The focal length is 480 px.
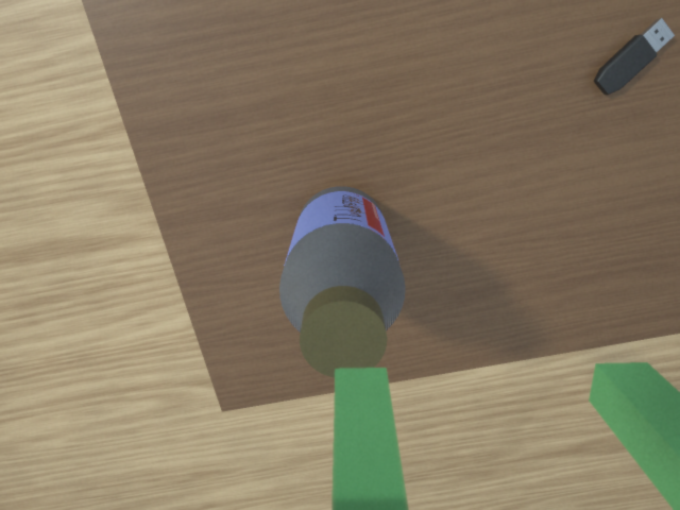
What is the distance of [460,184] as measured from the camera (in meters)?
0.280

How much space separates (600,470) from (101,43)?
0.432 metres

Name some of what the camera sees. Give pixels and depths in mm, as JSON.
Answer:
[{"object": "bottle", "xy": [341, 281], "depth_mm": 174}, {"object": "USB stick", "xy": [632, 57], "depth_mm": 250}]

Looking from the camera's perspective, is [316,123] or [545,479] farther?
[545,479]

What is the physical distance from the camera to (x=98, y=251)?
29.5cm

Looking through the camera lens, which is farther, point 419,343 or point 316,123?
point 419,343

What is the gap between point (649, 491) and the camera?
0.360 meters

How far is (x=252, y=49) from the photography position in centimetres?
25.5

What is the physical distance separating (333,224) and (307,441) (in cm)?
20.5

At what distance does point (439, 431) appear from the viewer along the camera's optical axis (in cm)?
34.1

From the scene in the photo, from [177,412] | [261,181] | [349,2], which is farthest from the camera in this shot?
[177,412]

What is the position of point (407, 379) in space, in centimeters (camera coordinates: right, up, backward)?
(4.6, -8.5, -32.5)

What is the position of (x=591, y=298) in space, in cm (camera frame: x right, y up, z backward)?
(16.1, -2.8, -30.5)

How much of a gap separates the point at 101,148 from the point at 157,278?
0.084 m

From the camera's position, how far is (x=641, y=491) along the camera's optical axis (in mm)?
360

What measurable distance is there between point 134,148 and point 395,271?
175 millimetres

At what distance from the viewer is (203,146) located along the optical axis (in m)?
0.272

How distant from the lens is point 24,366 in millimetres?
322
